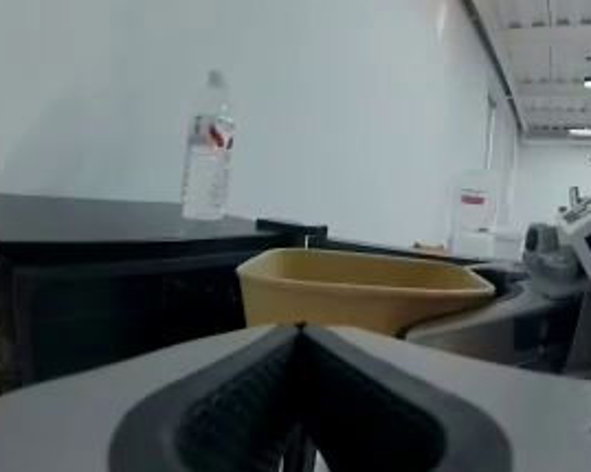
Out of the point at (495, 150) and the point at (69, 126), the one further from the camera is the point at (495, 150).
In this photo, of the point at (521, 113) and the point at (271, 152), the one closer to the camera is the point at (271, 152).
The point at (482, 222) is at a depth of 227.9 centimeters.
